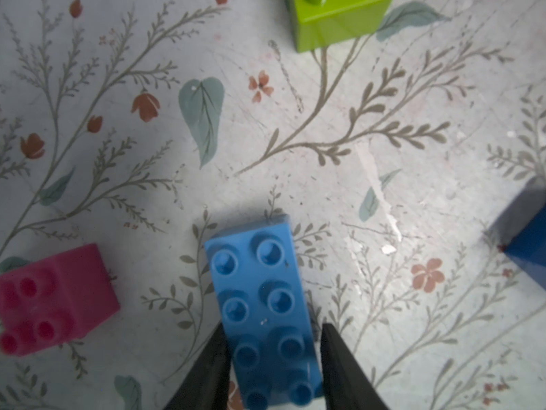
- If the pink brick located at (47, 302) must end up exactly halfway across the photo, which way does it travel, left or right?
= right
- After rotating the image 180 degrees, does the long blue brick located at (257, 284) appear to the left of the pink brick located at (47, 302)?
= yes
